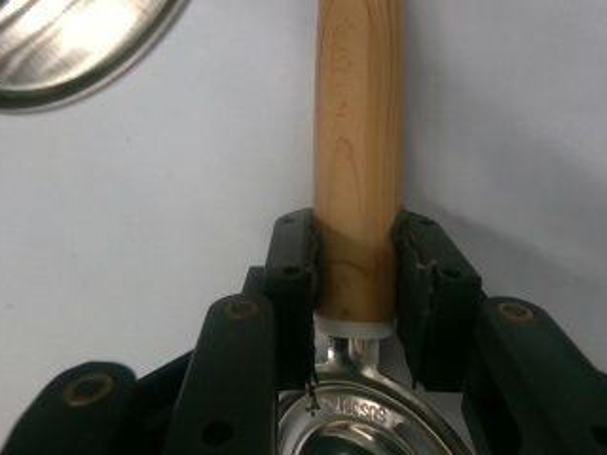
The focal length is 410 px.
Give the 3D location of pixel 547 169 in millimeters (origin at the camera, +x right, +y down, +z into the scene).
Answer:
(64, -15, 107)

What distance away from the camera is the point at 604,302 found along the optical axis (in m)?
0.102

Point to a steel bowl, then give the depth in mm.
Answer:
[357,419], 90 mm

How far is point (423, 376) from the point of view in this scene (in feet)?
0.255

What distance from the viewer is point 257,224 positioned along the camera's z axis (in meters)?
0.126

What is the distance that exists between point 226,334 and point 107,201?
0.096 meters

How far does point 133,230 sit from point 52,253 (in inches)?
1.32

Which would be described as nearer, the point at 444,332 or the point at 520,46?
the point at 444,332

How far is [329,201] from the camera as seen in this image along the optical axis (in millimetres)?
92

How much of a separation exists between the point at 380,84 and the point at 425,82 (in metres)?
0.034

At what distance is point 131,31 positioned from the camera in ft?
0.449

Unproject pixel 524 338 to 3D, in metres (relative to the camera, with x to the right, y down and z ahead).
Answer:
(0.034, 0.017, 0.063)

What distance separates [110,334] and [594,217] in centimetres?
14.7

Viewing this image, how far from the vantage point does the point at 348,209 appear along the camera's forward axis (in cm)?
9.0

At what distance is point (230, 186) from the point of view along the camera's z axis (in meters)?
0.129

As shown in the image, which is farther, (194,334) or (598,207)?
(194,334)

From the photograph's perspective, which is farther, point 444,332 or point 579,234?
point 579,234

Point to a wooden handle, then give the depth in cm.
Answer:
(361, 143), 8.9 cm

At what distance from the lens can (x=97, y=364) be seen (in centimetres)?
6.2
